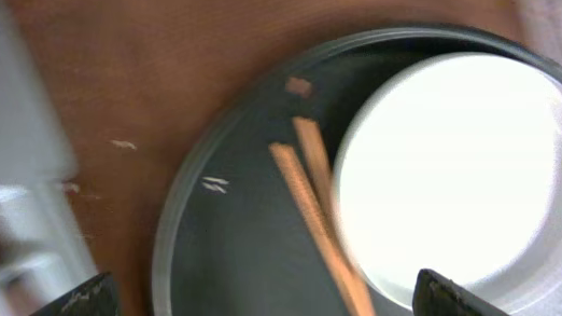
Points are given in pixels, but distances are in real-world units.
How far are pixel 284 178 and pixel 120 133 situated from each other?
0.120 meters

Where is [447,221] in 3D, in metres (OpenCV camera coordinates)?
(0.127, 0.049, 0.269)

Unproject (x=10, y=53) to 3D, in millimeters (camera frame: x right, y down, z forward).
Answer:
(-173, -67, 217)

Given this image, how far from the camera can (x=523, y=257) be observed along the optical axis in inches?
10.84

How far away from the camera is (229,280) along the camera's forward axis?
10.13 inches

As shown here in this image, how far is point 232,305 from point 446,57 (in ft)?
0.765

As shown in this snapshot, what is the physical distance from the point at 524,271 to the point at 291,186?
0.636 ft

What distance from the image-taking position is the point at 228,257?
0.255 meters

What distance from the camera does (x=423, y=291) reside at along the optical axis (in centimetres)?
9.1

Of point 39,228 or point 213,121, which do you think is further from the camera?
point 213,121

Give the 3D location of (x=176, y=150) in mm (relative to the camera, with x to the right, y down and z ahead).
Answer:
(-75, -5, 246)

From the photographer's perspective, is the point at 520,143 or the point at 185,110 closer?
the point at 185,110

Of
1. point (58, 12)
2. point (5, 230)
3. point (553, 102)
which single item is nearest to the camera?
point (5, 230)

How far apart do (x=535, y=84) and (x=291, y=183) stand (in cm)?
18.4

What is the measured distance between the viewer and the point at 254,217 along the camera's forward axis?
0.254 meters

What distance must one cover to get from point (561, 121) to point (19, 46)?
0.383m

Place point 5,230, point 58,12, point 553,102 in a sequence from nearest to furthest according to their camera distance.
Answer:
point 5,230 → point 58,12 → point 553,102

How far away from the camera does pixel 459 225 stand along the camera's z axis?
0.888 ft

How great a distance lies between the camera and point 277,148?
248mm

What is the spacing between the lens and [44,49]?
230 mm

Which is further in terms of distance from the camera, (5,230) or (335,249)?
(335,249)

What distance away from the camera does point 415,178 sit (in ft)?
0.860

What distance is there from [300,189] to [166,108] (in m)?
0.111
